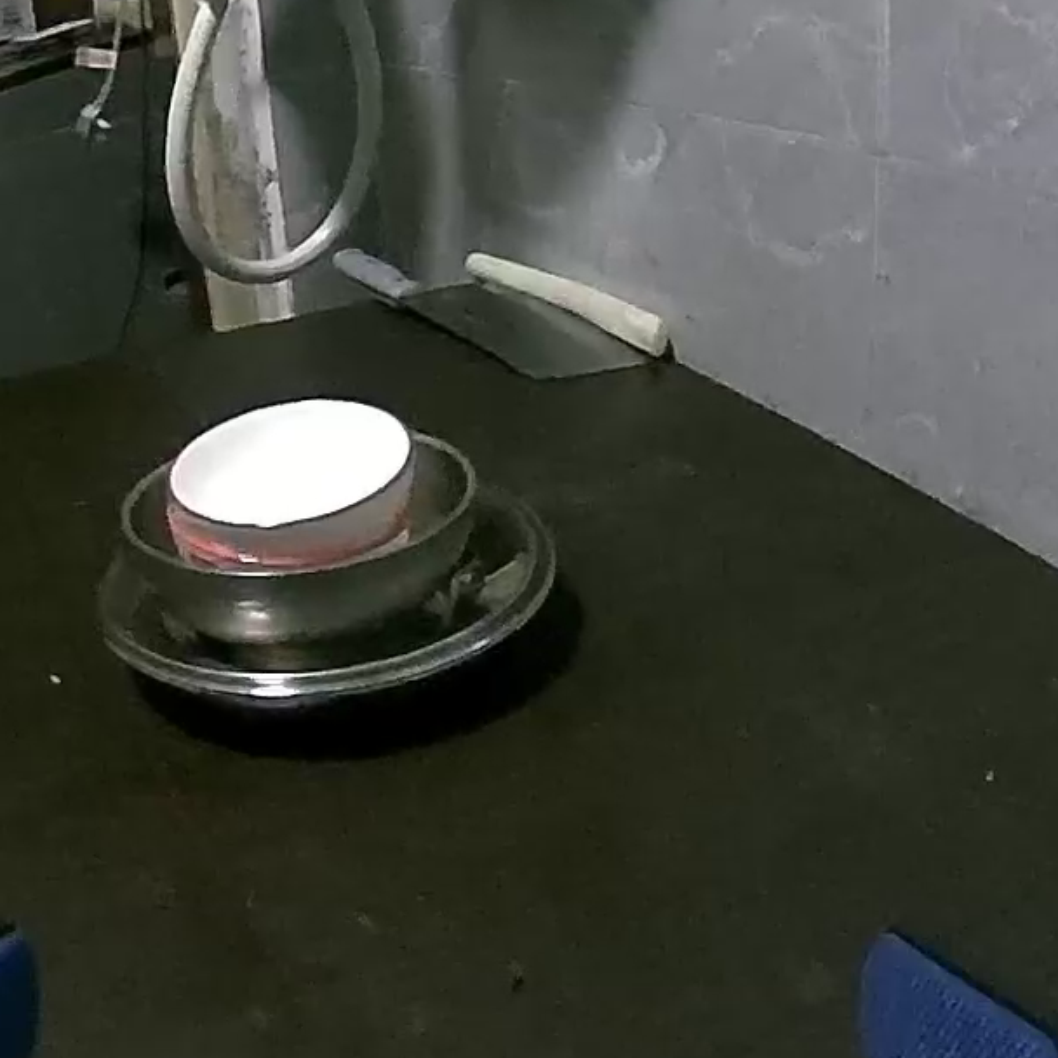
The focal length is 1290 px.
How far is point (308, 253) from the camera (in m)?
1.017
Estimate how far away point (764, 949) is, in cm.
33.4
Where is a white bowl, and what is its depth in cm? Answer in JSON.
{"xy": [282, 486], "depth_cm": 44.7}
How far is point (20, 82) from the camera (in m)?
1.260
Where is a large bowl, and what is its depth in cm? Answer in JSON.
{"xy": [225, 602], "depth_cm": 42.9}
